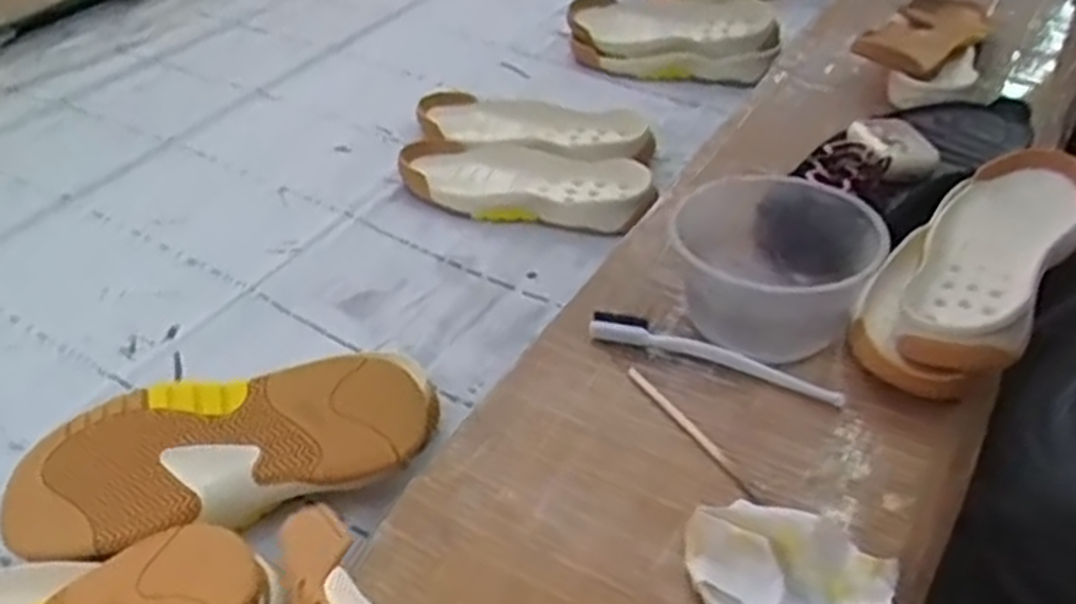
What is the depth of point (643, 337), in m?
0.609
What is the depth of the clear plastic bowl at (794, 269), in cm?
64.3
